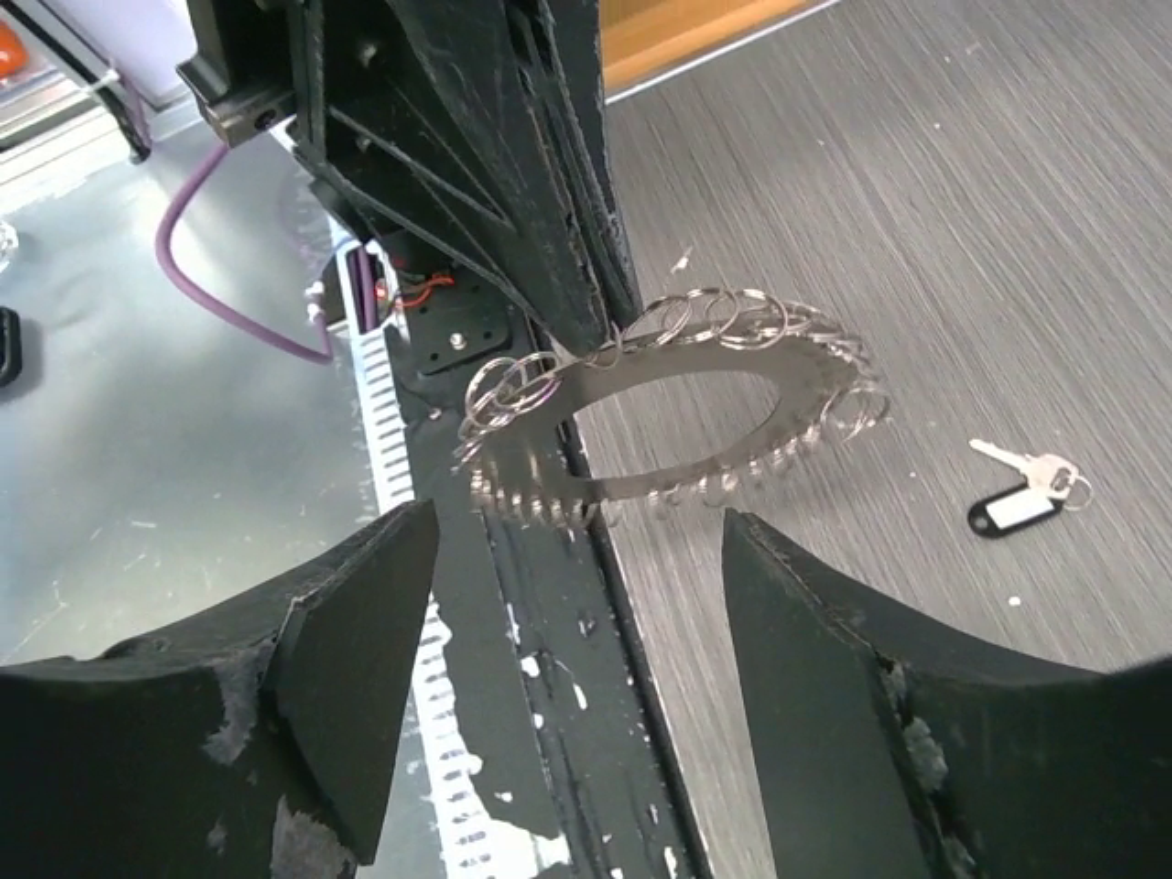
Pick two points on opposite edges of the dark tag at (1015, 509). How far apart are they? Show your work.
Real size: about 4.1 cm
Endpoints: (970, 527), (1047, 497)
Apparent size = sqrt((1047 - 970)^2 + (527 - 497)^2) = 83 px
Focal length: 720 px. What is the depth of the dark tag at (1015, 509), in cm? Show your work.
Distance = focal length * real size / apparent size = 720 * 4.1 / 83 = 35.6 cm
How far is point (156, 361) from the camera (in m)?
0.56
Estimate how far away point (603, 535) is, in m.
0.43
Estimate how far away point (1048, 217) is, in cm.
42.3
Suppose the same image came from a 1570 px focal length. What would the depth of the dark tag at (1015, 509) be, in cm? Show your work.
Distance = focal length * real size / apparent size = 1570 * 4.1 / 83 = 77.6 cm
